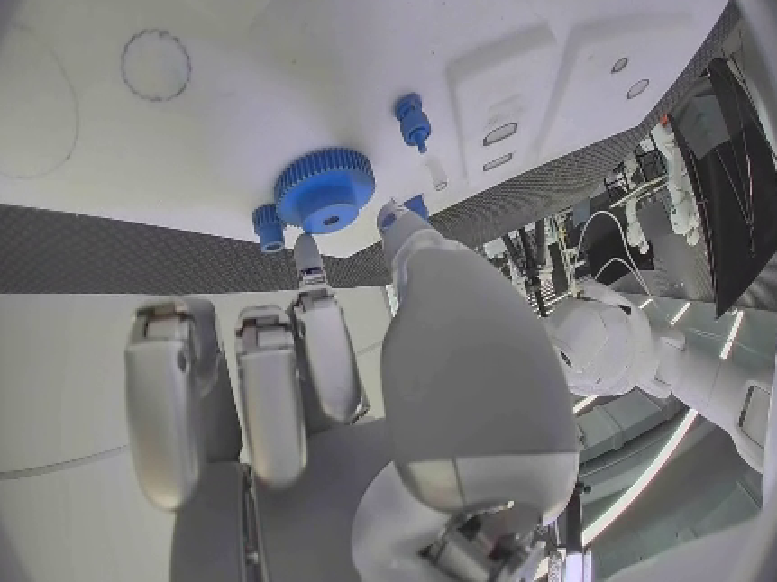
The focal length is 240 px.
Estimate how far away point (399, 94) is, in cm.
9.9
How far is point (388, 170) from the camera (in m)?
0.16
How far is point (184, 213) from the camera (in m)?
0.12
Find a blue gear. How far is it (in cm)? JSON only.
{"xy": [323, 190], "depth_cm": 12.7}
